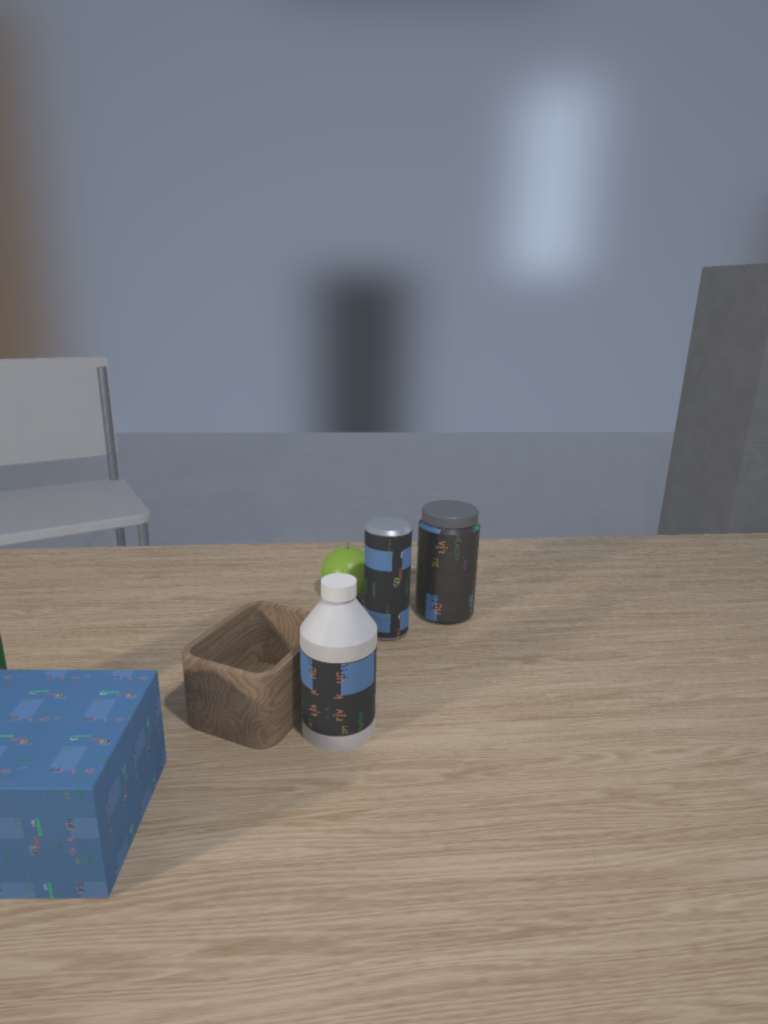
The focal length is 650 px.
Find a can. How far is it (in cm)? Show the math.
Position in the image: (388, 575)
Edge pixels: (384, 640), (389, 517)
Span in the image = sqrt((389 - 384)^2 + (640 - 517)^2) = 123 px
True span: about 14.0 cm
Distance from the camera = focal length * true span / span in the image = 650 * 14.0 / 123 = 74.0 cm
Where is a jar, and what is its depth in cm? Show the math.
Position in the image: (447, 561)
Edge pixels: (444, 623), (450, 500)
Span in the image = sqrt((450 - 444)^2 + (623 - 500)^2) = 123 px
True span: about 14.7 cm
Distance from the camera = focal length * true span / span in the image = 650 * 14.7 / 123 = 77.7 cm
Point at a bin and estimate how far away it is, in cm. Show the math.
Position in the image: (242, 693)
Edge pixels: (183, 669), (300, 678)
Span in the image = sqrt((300 - 183)^2 + (678 - 669)^2) = 117 px
True span: about 10.3 cm
Distance from the camera = focal length * true span / span in the image = 650 * 10.3 / 117 = 57.2 cm
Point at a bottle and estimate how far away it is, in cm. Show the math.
Position in the image: (338, 668)
Edge pixels: (338, 573), (338, 750)
Span in the image = 750 - 573 = 177 px
True span: about 15.4 cm
Distance from the camera = focal length * true span / span in the image = 650 * 15.4 / 177 = 56.6 cm
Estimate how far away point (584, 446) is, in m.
4.854
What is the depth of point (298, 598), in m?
0.838
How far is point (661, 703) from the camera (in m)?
0.639
